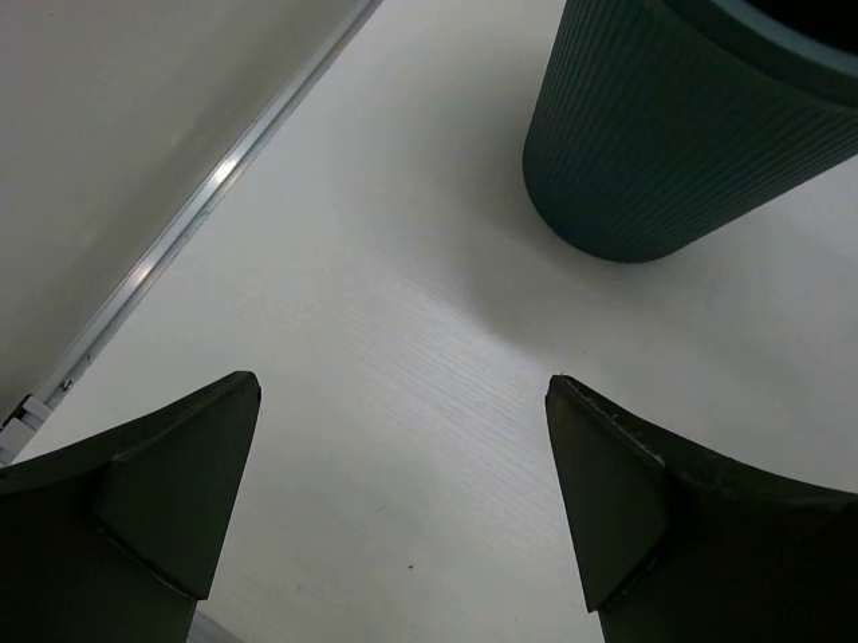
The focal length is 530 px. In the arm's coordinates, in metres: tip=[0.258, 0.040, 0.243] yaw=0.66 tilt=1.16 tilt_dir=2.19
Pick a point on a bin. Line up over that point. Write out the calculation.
Bin: pixel (670, 148)
Going straight down, the gripper lands at: (381, 437)
Error right in the picture ~ 0.138 m
Error up in the picture ~ 0.135 m
Picture right, in the arm's axes = (cos(yaw), sin(yaw)) = (cos(0.66), sin(0.66)) = (0.790, 0.613)
Picture up, in the arm's axes = (-sin(yaw), cos(yaw)) = (-0.613, 0.790)
Move = error right * picture right + error up * picture up = 0.138 * (0.790, 0.613) + 0.135 * (-0.613, 0.790) = (0.026, 0.191) m
New position = tip + move = (0.258, 0.040) + (0.026, 0.191) = (0.284, 0.231) m
Distance to move = sqrt(0.026**2 + 0.191**2) = 0.193 m
Lined up to begin with (within 0.02 m)? 0.193 >= 0.02, so no
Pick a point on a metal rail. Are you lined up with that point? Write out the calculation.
Metal rail: pixel (201, 201)
Going straight down, the gripper lands at: (381, 437)
Error right in the picture ~ -0.146 m
Error up in the picture ~ 0.180 m
Picture right, in the arm's axes = (cos(yaw), sin(yaw)) = (cos(0.66), sin(0.66)) = (0.790, 0.613)
Picture up, in the arm's axes = (-sin(yaw), cos(yaw)) = (-0.613, 0.790)
Move = error right * picture right + error up * picture up = -0.146 * (0.790, 0.613) + 0.180 * (-0.613, 0.790) = (-0.226, 0.053) m
New position = tip + move = (0.258, 0.040) + (-0.226, 0.053) = (0.032, 0.093) m
Distance to move = sqrt((-0.226)**2 + 0.053**2) = 0.232 m
Lined up (within 0.02 m)? 0.232 >= 0.02, so no
